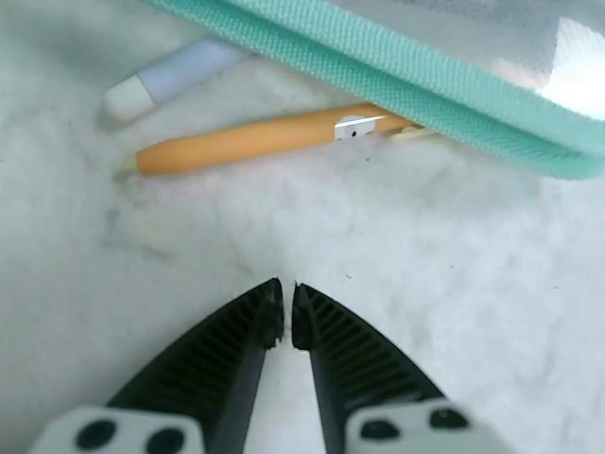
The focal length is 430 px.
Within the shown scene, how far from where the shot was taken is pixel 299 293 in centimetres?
12.3

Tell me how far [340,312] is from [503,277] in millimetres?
68

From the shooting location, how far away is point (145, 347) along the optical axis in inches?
5.37

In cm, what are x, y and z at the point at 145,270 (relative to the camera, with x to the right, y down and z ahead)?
(-5.4, 1.4, 13.9)

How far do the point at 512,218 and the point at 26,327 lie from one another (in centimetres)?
16.5

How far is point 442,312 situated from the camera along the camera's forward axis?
0.480 ft

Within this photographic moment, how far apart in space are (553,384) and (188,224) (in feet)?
0.443

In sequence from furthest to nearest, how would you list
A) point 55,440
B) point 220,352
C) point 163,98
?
point 163,98 → point 220,352 → point 55,440

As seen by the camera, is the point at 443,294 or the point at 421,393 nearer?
the point at 421,393

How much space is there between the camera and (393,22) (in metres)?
0.156

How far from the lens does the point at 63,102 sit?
0.142 metres

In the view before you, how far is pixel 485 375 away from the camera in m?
0.145

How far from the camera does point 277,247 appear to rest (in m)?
0.144

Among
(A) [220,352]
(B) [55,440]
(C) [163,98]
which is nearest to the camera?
(B) [55,440]

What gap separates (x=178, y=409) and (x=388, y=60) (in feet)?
0.336

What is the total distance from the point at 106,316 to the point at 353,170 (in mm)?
94

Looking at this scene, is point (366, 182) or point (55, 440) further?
point (366, 182)

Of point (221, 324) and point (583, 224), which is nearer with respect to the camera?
point (221, 324)

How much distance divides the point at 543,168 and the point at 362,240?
6.1cm

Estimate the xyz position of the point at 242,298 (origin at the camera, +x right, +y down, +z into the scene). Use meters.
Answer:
(-0.019, 0.020, 0.120)

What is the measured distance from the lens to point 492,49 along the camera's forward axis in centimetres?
15.6

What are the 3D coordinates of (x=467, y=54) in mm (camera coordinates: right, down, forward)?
(57, -63, 156)

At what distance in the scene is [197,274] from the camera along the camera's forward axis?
0.461 ft
